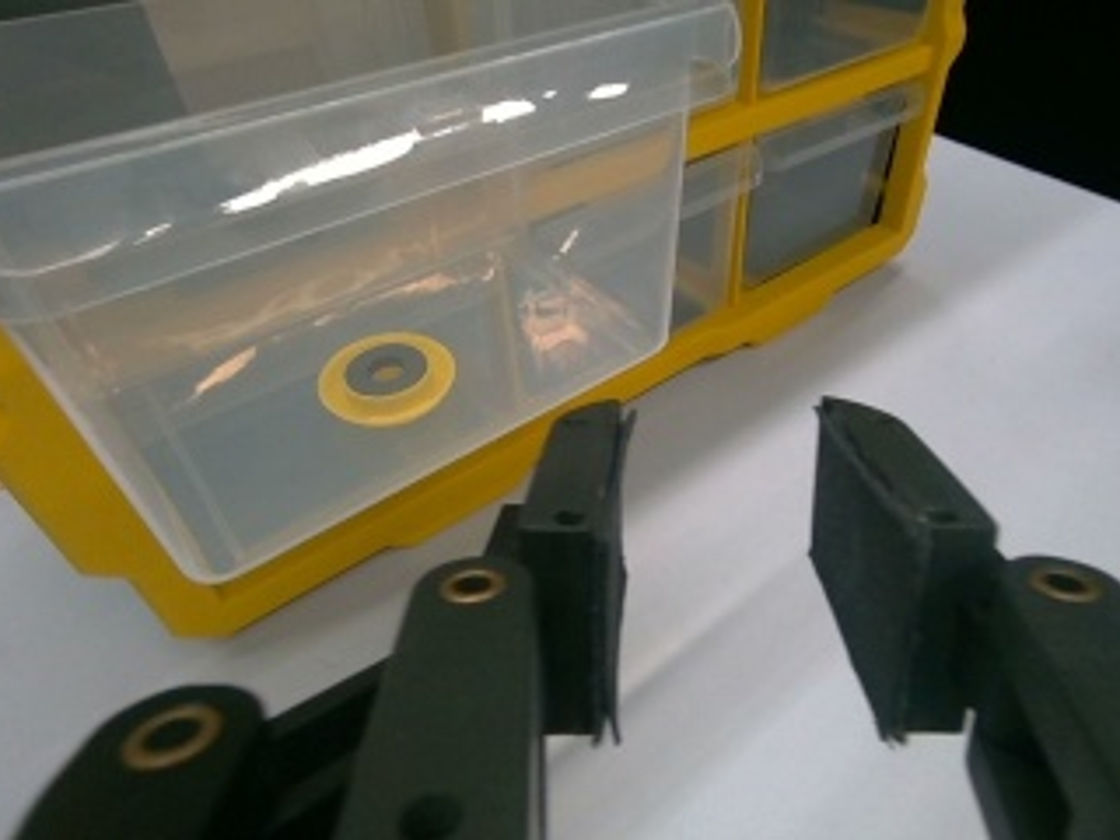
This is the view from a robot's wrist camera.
### Does a 4.3 centimetres opening suffice to grasp the yellow disc across its width?
Yes.

### Tell me the distance from the viewpoint to the yellow disc. Use centimetres.
14.0 centimetres.

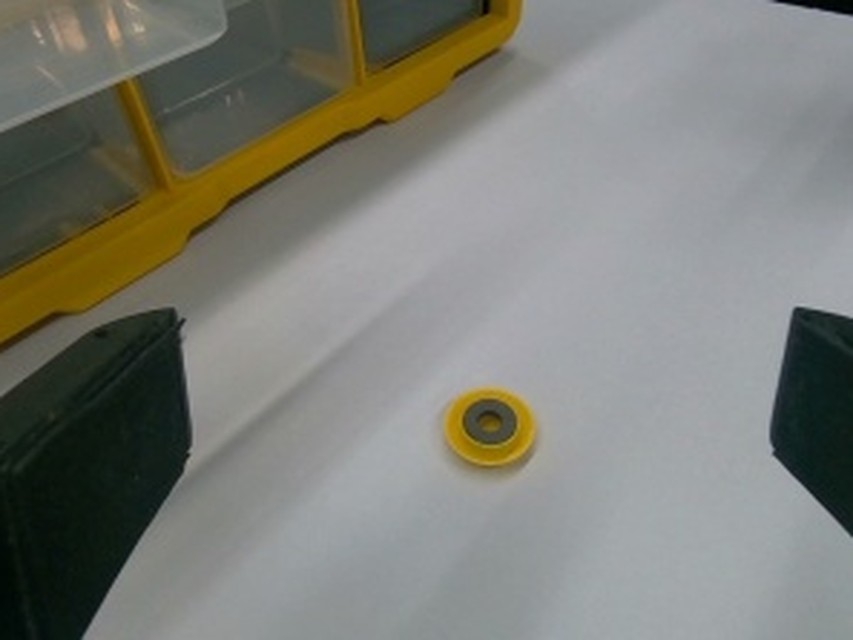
### Tell me the distance from the viewpoint to the yellow disc. Use centimetres.
20.8 centimetres.

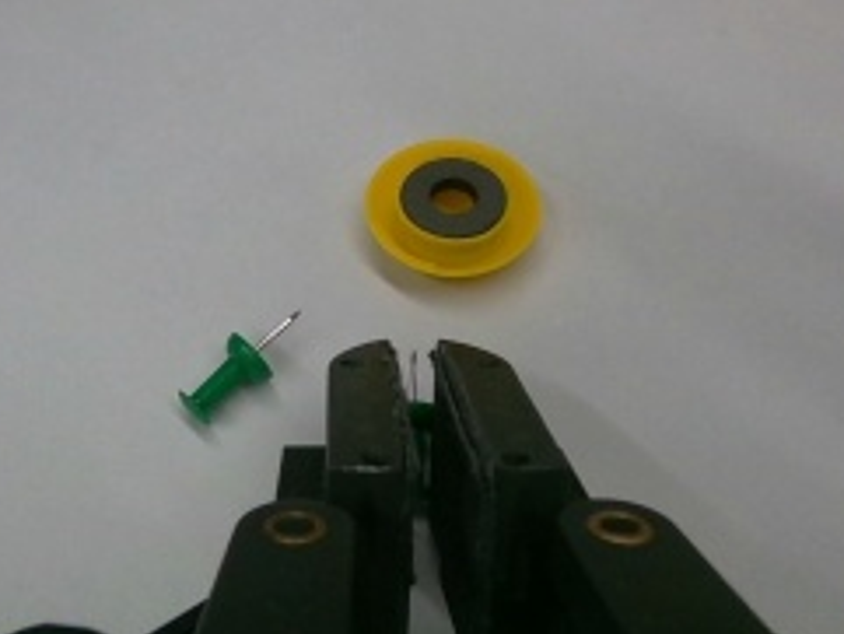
### Tell me the distance from the viewpoint to the green pushpin. Use centimetres.
11.6 centimetres.

